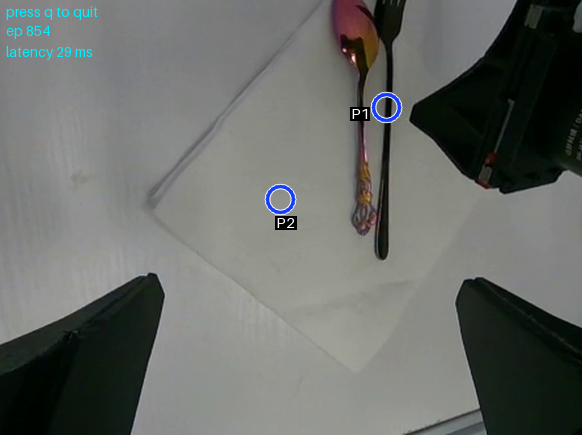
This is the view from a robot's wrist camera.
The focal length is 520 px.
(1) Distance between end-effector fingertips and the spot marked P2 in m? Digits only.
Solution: 0.185
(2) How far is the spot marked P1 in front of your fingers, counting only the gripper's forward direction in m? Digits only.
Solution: 0.210
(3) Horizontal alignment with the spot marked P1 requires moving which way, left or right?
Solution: right
